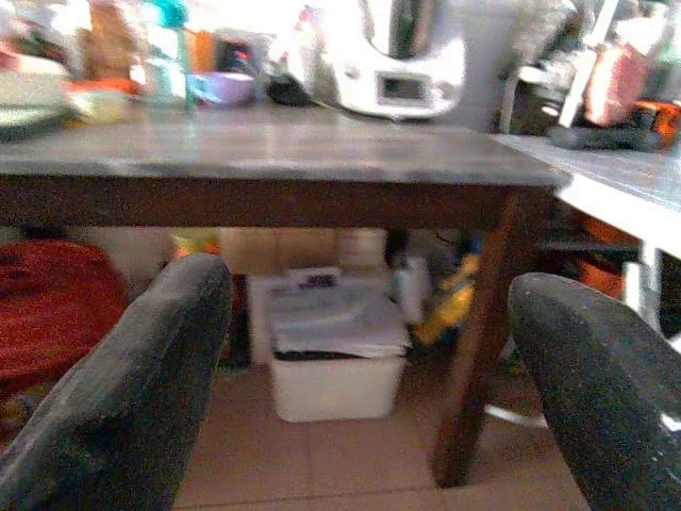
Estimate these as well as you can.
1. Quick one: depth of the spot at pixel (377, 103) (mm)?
Somewhere near 844 mm.
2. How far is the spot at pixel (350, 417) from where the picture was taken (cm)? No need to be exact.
About 103 cm from the camera.
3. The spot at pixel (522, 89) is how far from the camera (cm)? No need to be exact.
It's 100 cm away.
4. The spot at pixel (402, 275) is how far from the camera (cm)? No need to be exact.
It's roughly 108 cm from the lens.
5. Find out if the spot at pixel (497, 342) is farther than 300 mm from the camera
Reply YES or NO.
YES
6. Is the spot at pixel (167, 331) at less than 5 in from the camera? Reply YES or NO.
YES
